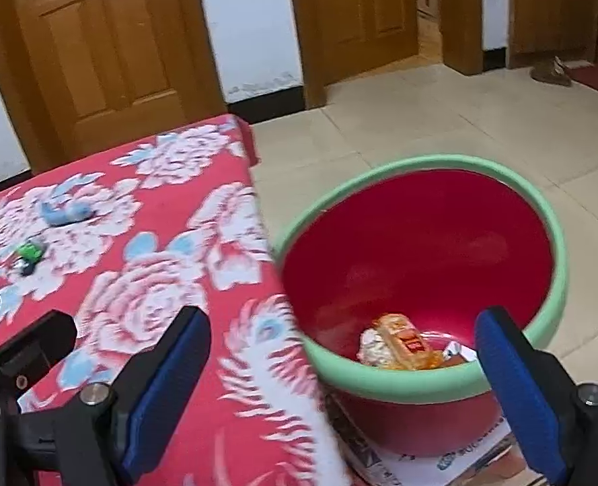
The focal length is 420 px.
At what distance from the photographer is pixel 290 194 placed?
52.57 inches

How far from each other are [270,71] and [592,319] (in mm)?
1497

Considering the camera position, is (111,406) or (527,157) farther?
(527,157)

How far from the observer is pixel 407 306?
19.31 inches

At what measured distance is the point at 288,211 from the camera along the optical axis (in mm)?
1268

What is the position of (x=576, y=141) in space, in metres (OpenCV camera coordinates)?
(1.055, -0.372, 1.287)

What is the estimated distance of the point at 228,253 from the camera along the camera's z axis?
1.024ft

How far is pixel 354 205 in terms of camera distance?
402 mm

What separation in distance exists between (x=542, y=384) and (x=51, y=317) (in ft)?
0.519

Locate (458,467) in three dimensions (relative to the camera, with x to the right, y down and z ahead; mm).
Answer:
(165, 250, 379)

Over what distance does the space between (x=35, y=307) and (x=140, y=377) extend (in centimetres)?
28.6

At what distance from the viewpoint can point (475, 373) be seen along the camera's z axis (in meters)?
0.219

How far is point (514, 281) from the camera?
36.2 cm

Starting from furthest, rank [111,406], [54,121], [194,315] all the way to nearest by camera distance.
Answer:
[54,121] → [194,315] → [111,406]

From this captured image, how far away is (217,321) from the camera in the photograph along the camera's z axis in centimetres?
26.4

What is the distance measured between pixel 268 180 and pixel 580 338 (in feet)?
3.548

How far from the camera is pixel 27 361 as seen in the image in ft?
0.385

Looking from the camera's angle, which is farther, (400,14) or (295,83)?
(400,14)

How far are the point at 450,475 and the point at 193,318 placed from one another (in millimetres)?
399

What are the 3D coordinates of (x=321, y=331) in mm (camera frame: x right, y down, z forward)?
(23, 95, 437)

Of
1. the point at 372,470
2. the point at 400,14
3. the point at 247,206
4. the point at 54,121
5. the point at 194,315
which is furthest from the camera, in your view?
the point at 400,14

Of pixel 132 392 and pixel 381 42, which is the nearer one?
pixel 132 392

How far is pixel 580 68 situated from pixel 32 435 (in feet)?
8.646
